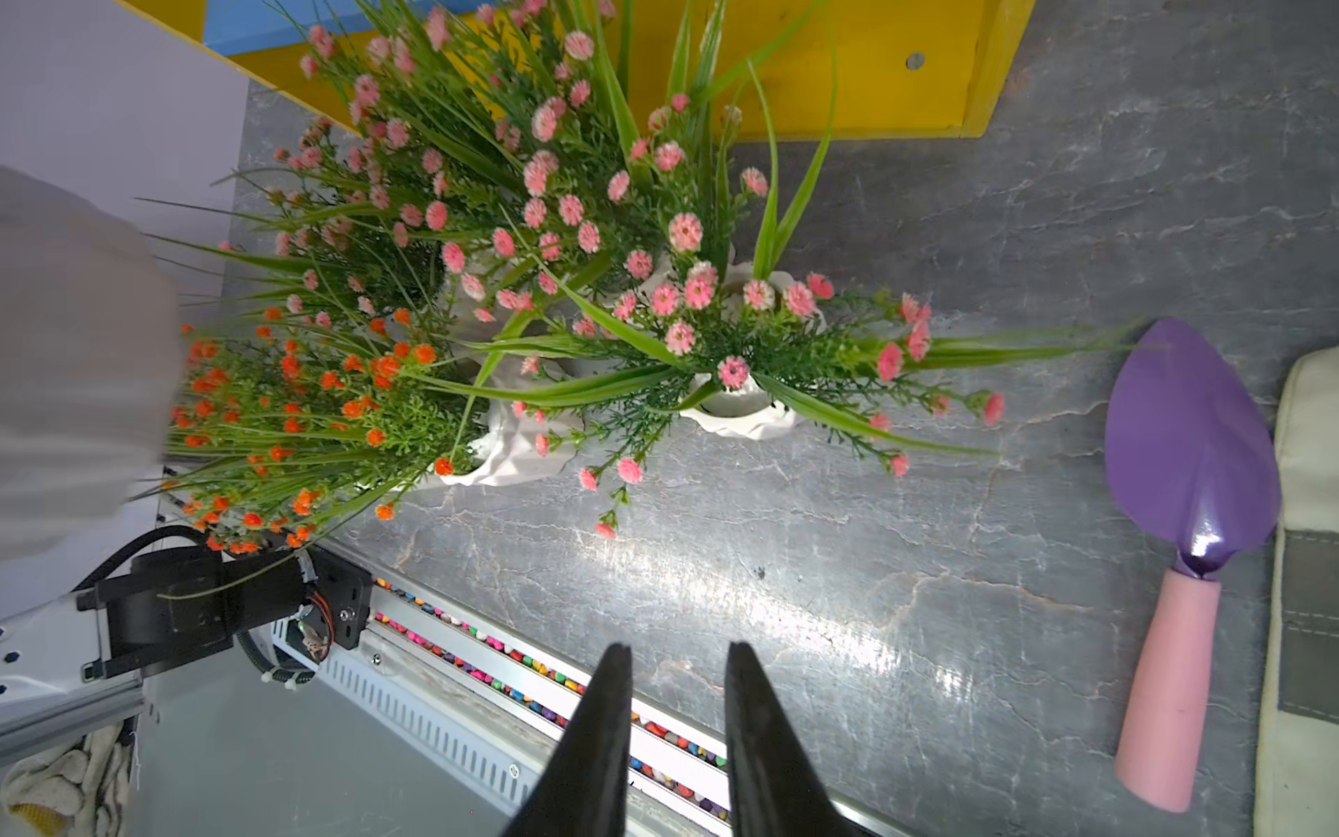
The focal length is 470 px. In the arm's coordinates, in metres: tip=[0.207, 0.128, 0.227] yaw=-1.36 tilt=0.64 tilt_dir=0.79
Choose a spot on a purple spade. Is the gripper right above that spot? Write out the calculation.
Purple spade: pixel (1192, 472)
Going straight down, the gripper lands at: (805, 513)
Gap right in the picture: about 0.170 m
Gap up in the picture: about 0.032 m
Picture right, in the arm's axes = (cos(yaw), sin(yaw)) = (cos(-1.36), sin(-1.36)) = (0.209, -0.978)
Picture up, in the arm's axes = (-sin(yaw), cos(yaw)) = (0.978, 0.209)
Move = gap right * picture right + gap up * picture up = 0.170 * (0.209, -0.978) + 0.032 * (0.978, 0.209) = (0.067, -0.160) m
New position = tip + move = (0.207, 0.128) + (0.067, -0.160) = (0.274, -0.032) m
Length of the move = sqrt(0.067^2 + (-0.160)^2) = 0.173 m
Lined up (within 0.02 m)? 0.173 >= 0.02, so no
